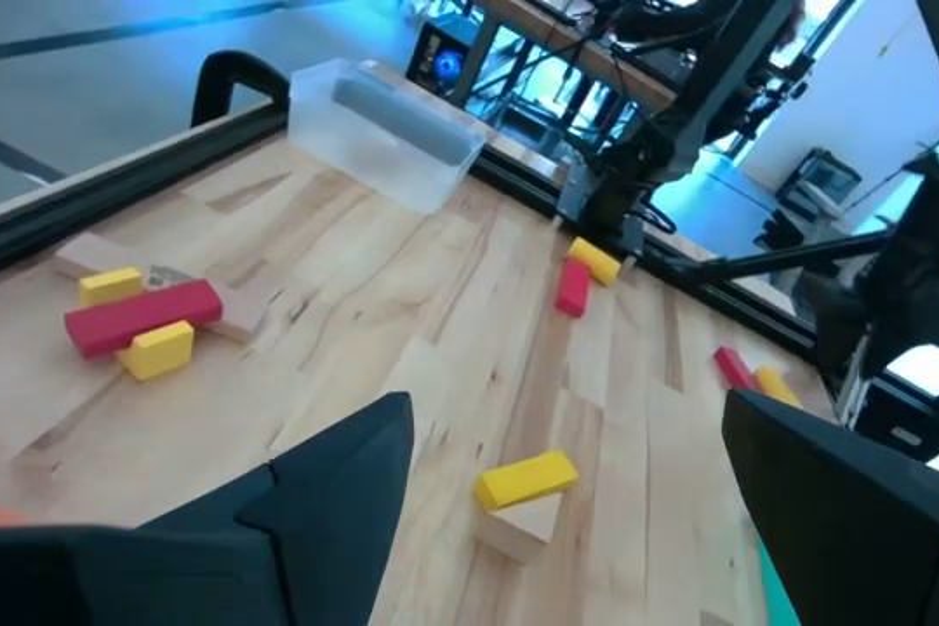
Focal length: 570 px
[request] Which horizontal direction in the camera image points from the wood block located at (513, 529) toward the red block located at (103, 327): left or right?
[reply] left
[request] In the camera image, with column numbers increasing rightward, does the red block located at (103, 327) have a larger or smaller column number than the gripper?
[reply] smaller
